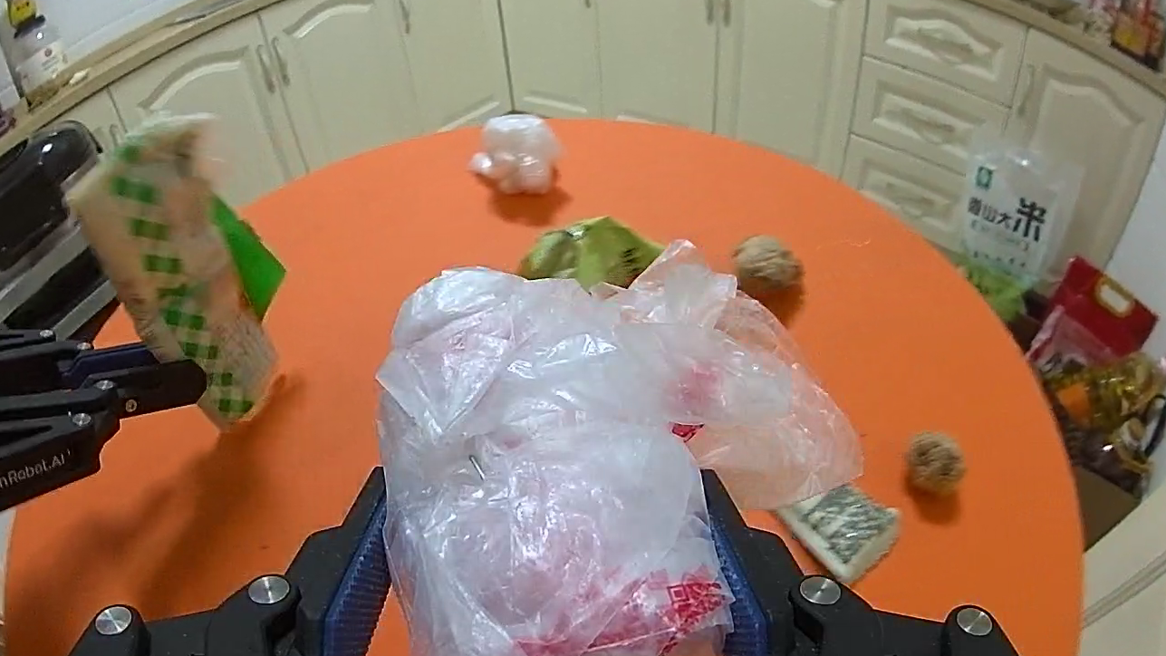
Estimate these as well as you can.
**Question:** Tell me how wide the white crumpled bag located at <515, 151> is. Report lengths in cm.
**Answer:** My estimate is 4.8cm.

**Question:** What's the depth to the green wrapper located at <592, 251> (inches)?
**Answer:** Depth: 8.9in.

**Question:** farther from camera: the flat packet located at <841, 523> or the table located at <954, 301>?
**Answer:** The table is farther.

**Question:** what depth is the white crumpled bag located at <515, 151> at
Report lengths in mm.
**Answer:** 301mm or so.

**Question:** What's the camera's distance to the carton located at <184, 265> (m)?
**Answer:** About 0.163m.

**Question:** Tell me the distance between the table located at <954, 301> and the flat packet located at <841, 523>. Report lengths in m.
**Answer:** Best guess: 0.154m.

